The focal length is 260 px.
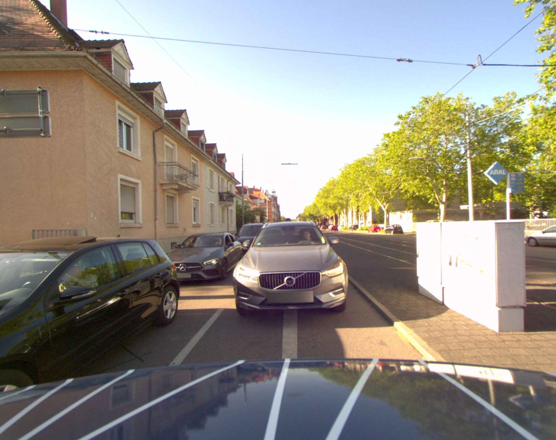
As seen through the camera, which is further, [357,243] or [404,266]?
[357,243]

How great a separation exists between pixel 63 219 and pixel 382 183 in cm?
3767

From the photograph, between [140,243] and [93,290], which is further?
[140,243]

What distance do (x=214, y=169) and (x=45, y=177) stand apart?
53.9 ft

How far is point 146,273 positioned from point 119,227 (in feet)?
28.2

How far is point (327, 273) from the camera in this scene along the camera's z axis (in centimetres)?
397

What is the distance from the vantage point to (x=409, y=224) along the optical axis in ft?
137

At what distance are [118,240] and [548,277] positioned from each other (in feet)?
48.3

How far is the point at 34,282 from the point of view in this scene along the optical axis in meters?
3.24

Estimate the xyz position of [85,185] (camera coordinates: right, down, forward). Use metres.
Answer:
(-6.83, -1.21, 9.66)

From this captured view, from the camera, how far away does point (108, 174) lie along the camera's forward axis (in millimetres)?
10807

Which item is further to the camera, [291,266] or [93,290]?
[291,266]

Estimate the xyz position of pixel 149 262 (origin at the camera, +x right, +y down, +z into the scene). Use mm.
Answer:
(-2019, 680, 4196)

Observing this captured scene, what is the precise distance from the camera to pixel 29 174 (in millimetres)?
9620

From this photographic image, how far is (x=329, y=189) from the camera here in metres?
77.4

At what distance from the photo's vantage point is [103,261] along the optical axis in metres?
3.21

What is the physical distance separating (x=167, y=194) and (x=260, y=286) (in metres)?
14.2

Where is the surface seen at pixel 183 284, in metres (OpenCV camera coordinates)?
(-2.46, 1.70, 6.90)

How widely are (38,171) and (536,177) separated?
185 ft

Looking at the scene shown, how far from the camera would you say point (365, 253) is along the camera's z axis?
13.1 metres

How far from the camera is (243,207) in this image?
1537 inches

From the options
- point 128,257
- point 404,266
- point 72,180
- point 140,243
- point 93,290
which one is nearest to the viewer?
point 93,290

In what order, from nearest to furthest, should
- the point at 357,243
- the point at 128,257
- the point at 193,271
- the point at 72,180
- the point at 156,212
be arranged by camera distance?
the point at 128,257 → the point at 193,271 → the point at 72,180 → the point at 156,212 → the point at 357,243
